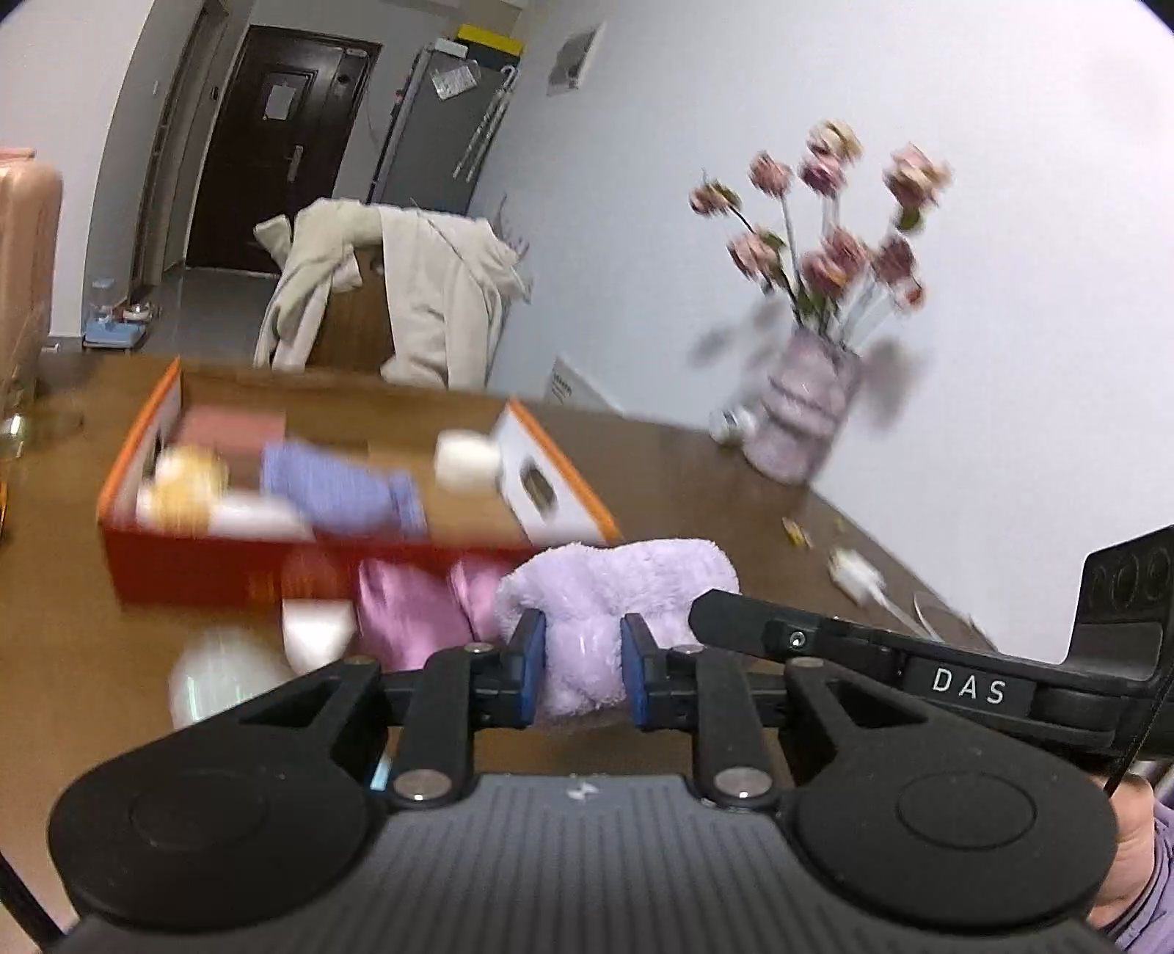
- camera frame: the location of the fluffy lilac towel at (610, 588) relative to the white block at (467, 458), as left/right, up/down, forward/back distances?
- Right by 11 cm, then down by 6 cm, then back by 32 cm
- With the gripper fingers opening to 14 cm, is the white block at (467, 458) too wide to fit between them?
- No
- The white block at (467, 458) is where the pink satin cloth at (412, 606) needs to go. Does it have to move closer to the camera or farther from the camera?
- Farther
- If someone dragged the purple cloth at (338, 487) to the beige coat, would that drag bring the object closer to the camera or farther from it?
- Farther
